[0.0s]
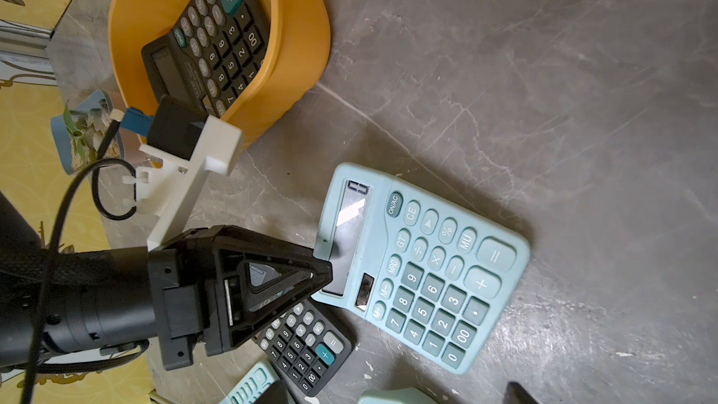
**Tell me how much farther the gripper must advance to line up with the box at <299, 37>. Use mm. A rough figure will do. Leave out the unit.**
174

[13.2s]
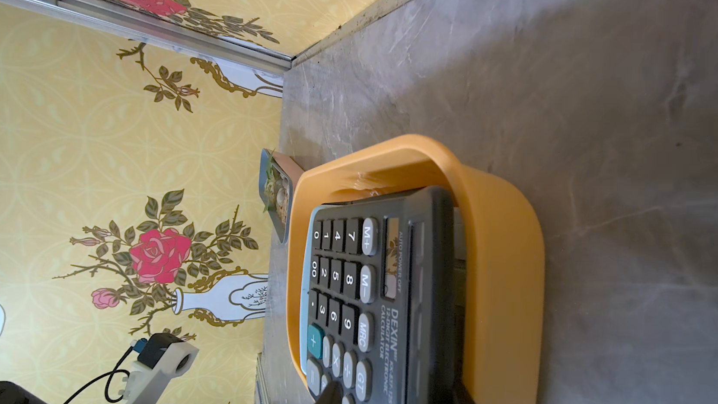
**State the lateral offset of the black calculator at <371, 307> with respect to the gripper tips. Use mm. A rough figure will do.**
left: 8

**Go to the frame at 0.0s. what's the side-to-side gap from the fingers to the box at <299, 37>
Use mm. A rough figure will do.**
left: 65

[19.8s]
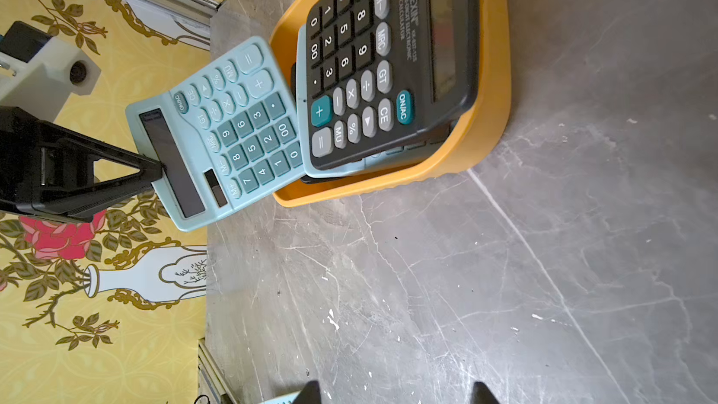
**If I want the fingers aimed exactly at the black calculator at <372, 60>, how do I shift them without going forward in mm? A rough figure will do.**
left: 13, up: 95

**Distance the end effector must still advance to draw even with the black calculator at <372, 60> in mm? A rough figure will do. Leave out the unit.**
147

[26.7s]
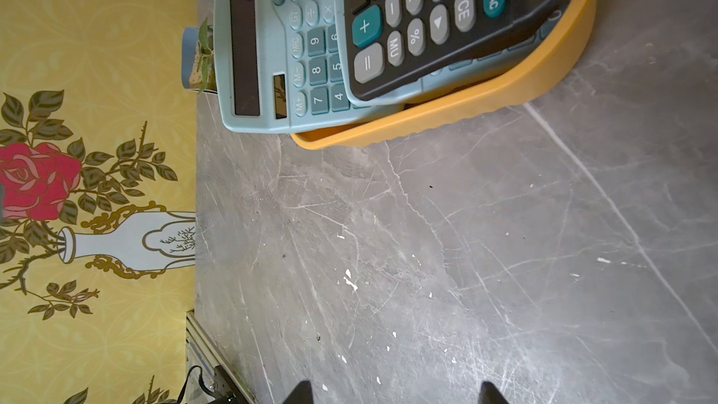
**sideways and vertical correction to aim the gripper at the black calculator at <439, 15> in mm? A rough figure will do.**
right: 24, up: 114

